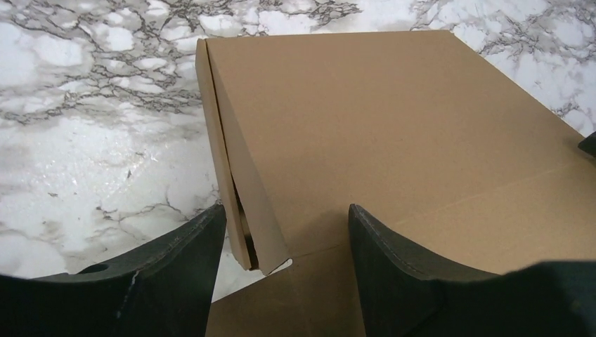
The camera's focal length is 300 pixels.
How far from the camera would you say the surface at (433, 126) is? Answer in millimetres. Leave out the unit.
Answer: 214
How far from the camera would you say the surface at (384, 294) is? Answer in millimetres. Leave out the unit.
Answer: 87
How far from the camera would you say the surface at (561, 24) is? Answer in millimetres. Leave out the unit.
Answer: 500
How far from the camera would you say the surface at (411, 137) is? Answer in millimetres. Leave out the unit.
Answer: 203
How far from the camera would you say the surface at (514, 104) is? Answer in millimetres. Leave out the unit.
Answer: 249
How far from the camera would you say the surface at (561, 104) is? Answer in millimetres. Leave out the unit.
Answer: 492
